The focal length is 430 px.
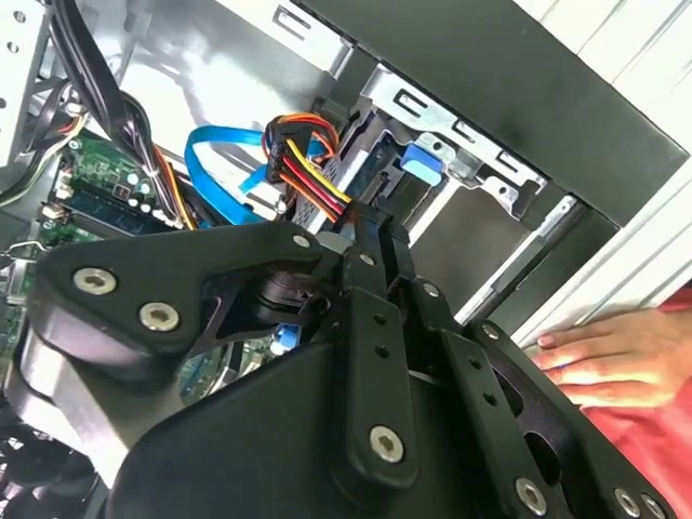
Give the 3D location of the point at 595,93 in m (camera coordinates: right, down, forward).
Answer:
(0.088, -0.057, 0.149)

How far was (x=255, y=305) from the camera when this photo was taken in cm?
11.6

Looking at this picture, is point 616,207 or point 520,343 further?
point 520,343

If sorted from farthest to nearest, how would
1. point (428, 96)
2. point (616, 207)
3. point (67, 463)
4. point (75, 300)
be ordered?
point (67, 463) > point (616, 207) > point (428, 96) > point (75, 300)

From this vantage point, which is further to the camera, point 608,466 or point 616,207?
point 616,207

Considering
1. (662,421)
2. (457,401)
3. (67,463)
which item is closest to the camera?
(457,401)

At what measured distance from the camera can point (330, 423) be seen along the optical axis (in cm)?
7.3

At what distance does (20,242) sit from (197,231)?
0.302 metres

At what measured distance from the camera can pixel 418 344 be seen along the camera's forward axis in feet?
0.377

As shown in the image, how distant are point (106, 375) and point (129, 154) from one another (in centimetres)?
21.2

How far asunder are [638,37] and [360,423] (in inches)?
14.47

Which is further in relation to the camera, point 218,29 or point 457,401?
point 218,29

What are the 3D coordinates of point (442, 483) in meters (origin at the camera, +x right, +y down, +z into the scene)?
(0.017, 0.039, 0.073)

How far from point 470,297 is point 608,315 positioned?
13.00 inches

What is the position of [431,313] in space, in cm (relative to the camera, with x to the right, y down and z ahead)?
(2.5, 1.6, 12.2)

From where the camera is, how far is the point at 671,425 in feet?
1.816

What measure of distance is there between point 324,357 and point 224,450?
0.101 ft

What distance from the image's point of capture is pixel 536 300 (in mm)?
194

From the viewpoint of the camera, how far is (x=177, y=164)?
12.82 inches

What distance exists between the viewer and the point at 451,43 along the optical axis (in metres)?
0.138

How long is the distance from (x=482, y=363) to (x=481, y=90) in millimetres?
95

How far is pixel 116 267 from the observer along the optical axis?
0.077 metres

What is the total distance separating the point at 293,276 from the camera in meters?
0.115
